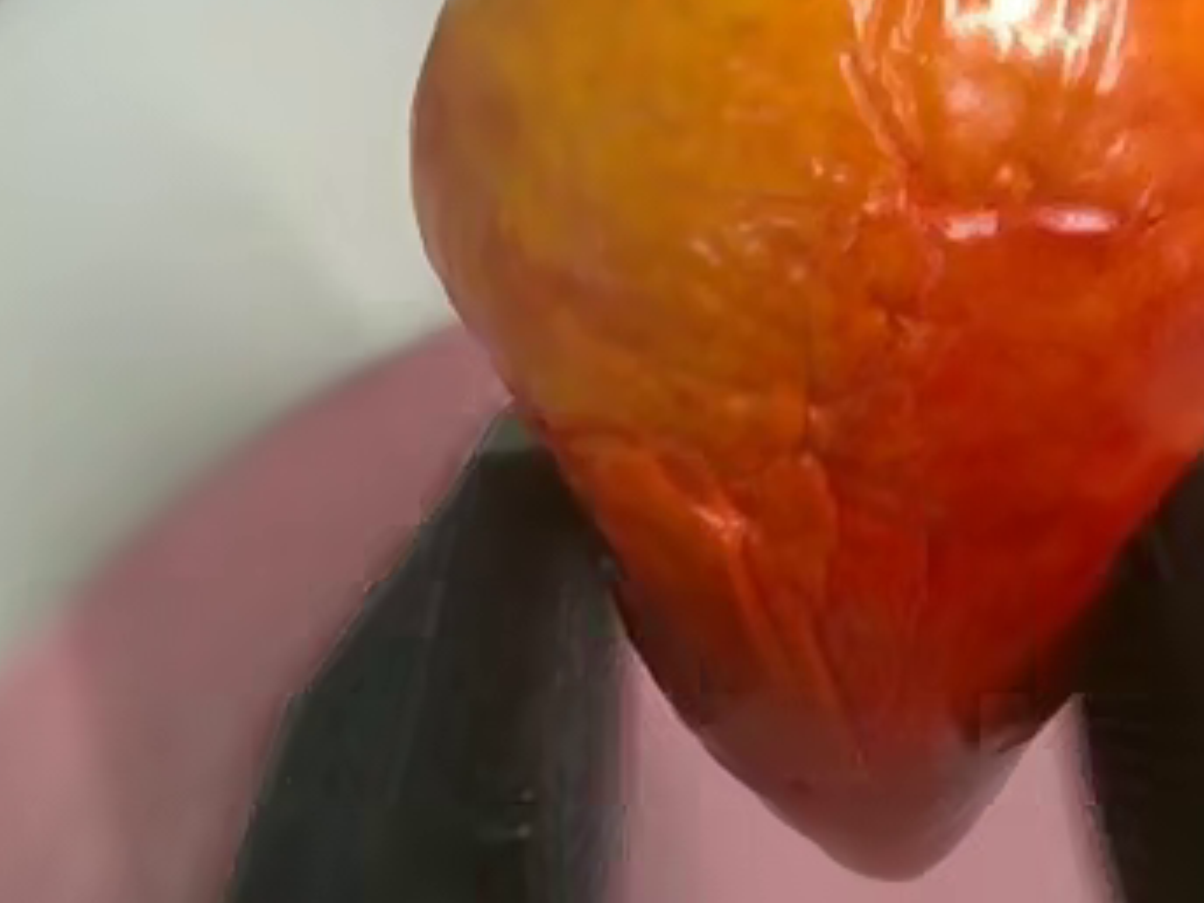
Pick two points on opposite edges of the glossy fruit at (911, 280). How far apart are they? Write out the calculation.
Physical span ≈ 4.6 cm
Edges: (439, 22), (1203, 441)
Span in pixels = √((1203 - 439)² + (441 - 22)²) = 871 px
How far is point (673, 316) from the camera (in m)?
0.066
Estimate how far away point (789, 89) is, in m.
0.064
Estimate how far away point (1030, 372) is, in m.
0.066
